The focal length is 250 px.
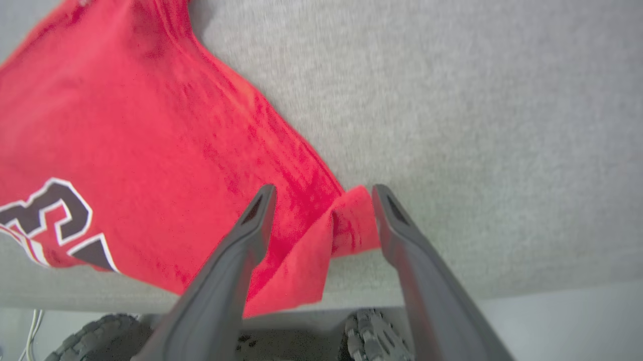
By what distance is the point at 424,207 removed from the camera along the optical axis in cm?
13.7

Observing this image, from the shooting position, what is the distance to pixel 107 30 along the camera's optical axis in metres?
0.15

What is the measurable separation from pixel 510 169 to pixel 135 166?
224mm

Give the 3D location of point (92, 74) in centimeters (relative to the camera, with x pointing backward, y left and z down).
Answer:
(-15.4, 14.9, -6.8)

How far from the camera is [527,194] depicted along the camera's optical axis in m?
0.13

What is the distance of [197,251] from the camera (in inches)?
6.08

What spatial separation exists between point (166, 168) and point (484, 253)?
195 mm

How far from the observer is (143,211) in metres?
0.16

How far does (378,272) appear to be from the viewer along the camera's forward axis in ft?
0.48

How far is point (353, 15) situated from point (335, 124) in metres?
0.06

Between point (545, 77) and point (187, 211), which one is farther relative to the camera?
point (187, 211)

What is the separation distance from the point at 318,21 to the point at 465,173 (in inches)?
4.60

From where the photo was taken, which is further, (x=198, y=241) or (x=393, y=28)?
(x=198, y=241)

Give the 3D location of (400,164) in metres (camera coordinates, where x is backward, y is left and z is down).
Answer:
(-0.137, -0.045, -0.007)

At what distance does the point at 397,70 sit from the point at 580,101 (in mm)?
95

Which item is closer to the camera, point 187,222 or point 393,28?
point 393,28

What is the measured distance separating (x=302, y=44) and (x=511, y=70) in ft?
0.37

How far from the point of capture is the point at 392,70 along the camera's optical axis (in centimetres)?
13.2

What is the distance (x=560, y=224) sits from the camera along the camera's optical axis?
0.414 ft

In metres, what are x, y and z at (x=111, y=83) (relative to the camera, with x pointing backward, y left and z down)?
(-0.154, 0.135, -0.061)

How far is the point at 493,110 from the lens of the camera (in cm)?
12.7
